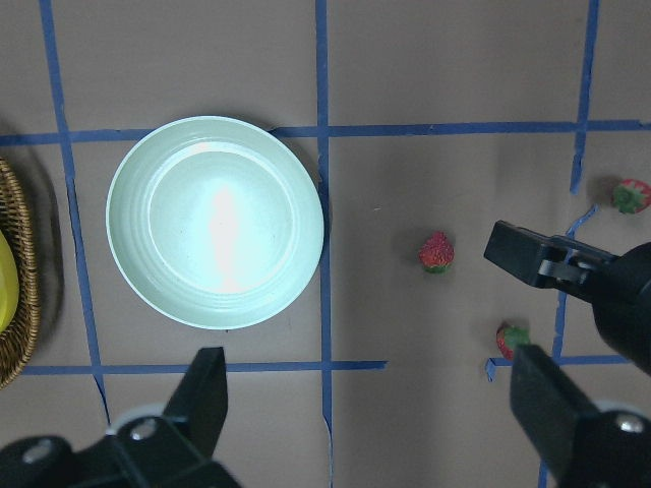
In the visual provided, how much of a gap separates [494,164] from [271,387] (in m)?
0.318

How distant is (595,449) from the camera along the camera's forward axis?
8.1cm

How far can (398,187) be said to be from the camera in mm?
450

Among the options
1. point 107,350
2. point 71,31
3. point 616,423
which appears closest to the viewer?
point 616,423

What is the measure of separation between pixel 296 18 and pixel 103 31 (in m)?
0.169

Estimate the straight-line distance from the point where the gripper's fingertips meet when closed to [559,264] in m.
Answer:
0.174

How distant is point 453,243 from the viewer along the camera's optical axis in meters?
0.464

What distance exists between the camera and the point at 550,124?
0.437 metres

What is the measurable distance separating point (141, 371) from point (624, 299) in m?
0.440

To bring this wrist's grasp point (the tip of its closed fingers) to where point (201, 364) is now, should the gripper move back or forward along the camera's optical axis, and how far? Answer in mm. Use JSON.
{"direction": "back", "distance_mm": 28}

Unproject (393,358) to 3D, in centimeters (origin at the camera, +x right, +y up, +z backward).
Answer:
(6.2, -12.0, -49.3)

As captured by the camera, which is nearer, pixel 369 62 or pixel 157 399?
pixel 369 62

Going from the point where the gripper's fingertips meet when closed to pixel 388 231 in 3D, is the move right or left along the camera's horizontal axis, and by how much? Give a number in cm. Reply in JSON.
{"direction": "right", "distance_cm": 4.1}

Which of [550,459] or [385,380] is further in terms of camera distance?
[385,380]

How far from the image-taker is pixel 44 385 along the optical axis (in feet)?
1.627

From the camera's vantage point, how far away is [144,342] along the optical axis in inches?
19.09

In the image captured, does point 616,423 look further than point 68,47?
No

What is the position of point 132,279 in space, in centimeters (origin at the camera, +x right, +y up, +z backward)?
(-18.7, -3.4, -44.3)

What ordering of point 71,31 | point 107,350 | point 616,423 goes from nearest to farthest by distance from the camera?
point 616,423 < point 71,31 < point 107,350

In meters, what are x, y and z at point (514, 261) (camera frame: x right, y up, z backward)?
(0.116, -0.013, -0.305)

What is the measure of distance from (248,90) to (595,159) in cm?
32.8

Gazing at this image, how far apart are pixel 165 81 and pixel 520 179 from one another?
33.8cm

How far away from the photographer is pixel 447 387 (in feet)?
1.646

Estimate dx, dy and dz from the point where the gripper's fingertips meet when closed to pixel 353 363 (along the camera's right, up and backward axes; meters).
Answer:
(0.009, -0.087, -0.335)

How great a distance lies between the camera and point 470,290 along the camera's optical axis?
1.562ft

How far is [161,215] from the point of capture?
1.466 feet

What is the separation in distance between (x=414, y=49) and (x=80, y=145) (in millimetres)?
315
